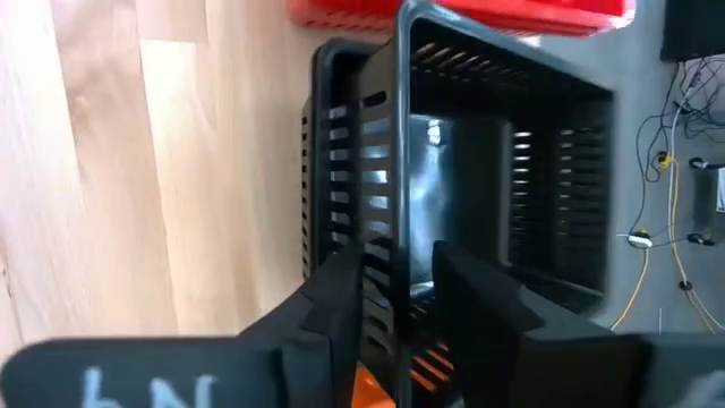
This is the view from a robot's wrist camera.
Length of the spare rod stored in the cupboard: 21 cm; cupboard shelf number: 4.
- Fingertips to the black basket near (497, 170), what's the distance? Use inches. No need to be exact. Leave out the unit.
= 8
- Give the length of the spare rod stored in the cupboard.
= 21 cm
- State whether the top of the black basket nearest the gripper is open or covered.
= The top of the black basket is open.
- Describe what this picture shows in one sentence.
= A dark gripper is positioned at the rim of a black slotted plastic basket on a light wood surface, with a red container at the top and cables on the right.
